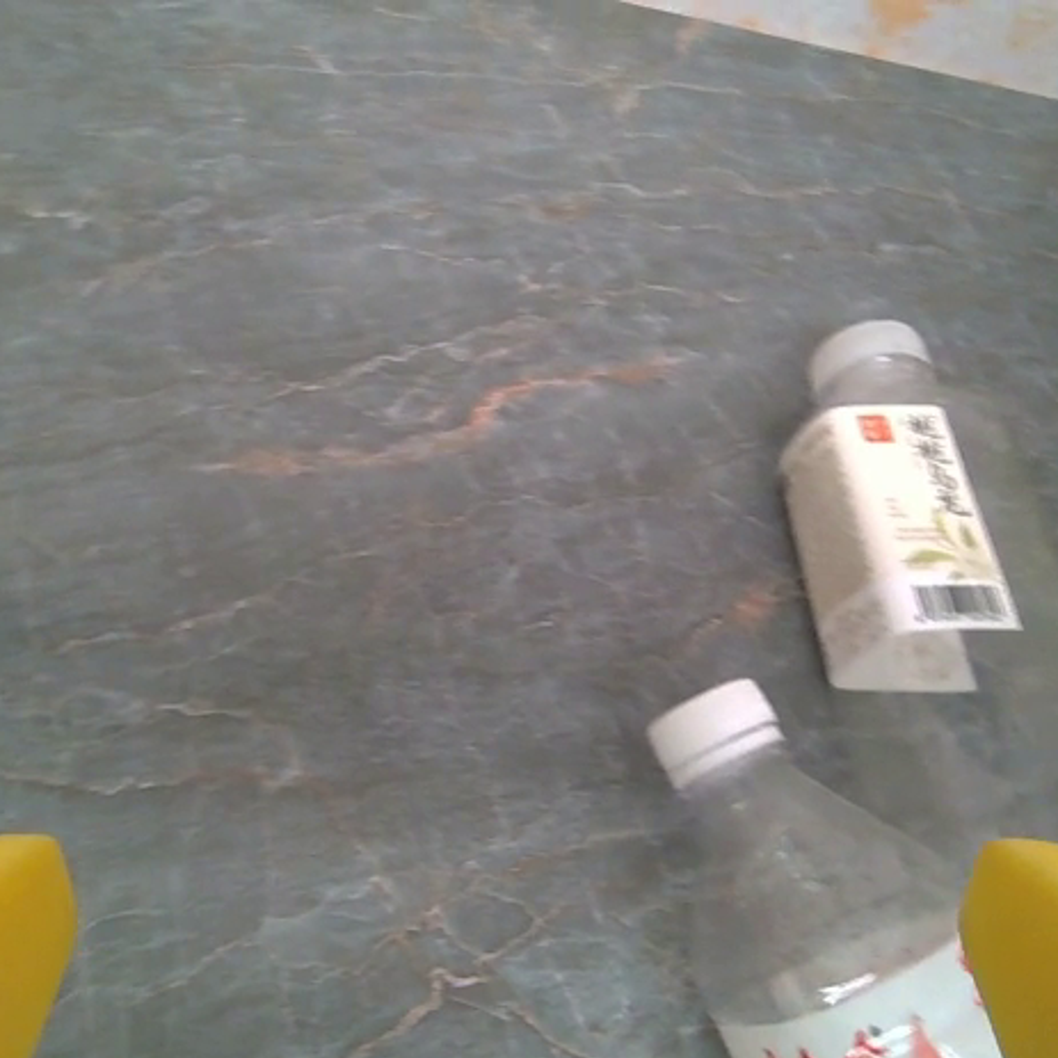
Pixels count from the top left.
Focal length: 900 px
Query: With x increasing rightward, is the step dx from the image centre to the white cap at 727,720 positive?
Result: Yes
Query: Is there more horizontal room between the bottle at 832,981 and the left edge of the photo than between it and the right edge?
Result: Yes
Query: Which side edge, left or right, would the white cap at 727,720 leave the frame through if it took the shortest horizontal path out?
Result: Right
